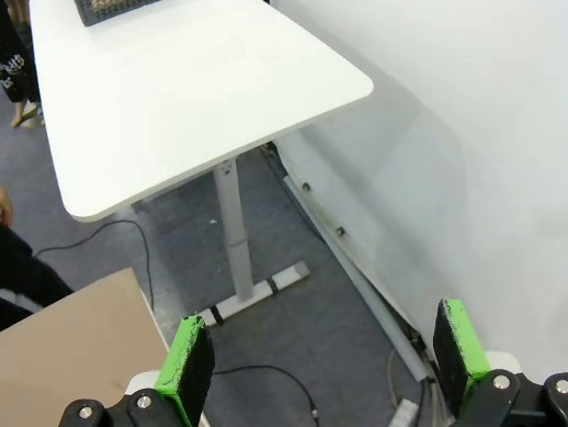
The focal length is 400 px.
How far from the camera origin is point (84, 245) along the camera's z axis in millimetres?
1486

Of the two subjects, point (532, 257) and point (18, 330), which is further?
point (532, 257)

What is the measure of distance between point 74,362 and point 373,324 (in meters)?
1.065

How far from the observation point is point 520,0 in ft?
1.666

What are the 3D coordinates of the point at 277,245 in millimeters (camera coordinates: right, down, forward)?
(-22, 117, 1458)

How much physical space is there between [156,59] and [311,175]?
0.828 meters

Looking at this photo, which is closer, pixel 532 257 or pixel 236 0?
pixel 532 257

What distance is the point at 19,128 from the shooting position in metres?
1.914

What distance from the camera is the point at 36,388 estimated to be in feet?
1.239

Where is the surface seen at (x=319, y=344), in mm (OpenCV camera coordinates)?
(117, 426, 1249)

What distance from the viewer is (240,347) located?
48.71 inches

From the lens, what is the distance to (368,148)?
1.084 m

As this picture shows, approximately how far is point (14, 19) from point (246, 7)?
1581 millimetres

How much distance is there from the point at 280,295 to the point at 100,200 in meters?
0.897

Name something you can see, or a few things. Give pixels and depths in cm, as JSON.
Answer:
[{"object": "white side table", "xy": [205, 85], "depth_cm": 69.4}]

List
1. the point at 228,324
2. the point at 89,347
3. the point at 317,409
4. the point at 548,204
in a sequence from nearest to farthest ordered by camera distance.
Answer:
the point at 89,347, the point at 548,204, the point at 317,409, the point at 228,324

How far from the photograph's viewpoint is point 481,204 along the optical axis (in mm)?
776

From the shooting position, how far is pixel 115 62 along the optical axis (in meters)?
0.749
